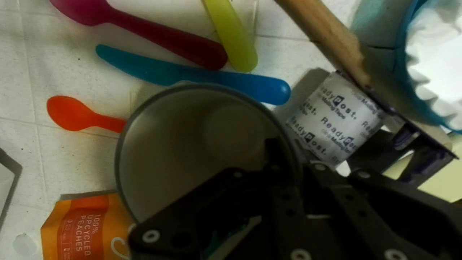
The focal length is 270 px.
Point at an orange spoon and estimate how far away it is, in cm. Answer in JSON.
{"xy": [72, 112], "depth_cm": 26.1}
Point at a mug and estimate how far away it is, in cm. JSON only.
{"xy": [158, 169], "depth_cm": 18.2}
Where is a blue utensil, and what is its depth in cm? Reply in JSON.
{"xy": [144, 68], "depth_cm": 23.2}
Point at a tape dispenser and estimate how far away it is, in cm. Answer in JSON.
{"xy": [334, 119], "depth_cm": 18.1}
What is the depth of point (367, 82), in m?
0.188
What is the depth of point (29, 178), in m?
0.300
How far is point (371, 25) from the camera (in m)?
0.193
